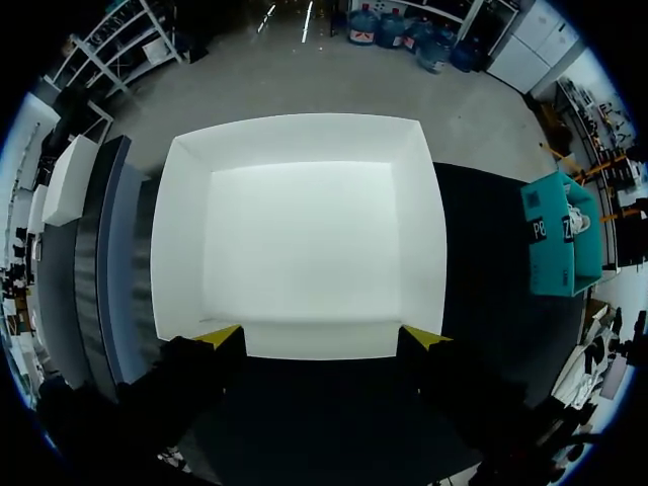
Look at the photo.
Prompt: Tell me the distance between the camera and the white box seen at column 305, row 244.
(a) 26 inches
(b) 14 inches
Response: b

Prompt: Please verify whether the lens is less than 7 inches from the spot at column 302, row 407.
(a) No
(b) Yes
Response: a

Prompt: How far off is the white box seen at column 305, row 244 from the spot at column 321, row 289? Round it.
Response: 3 inches

